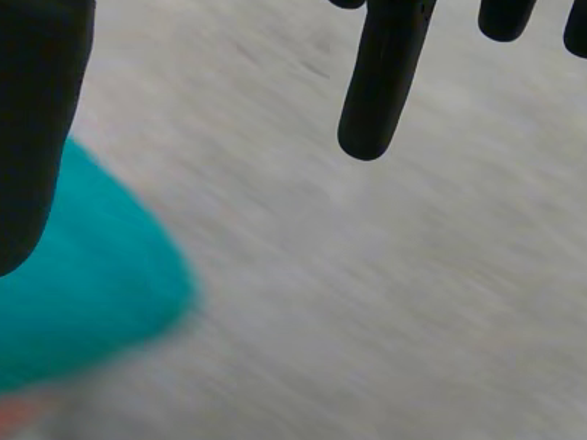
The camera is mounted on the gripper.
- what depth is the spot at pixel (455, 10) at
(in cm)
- 62.6 cm.
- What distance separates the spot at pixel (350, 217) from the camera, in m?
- 0.711 m.
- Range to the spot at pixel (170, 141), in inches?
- 26.0 in.
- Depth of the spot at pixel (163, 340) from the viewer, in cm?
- 75.5 cm.
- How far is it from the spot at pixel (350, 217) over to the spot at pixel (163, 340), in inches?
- 11.5 in.
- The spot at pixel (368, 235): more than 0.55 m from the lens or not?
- Yes.
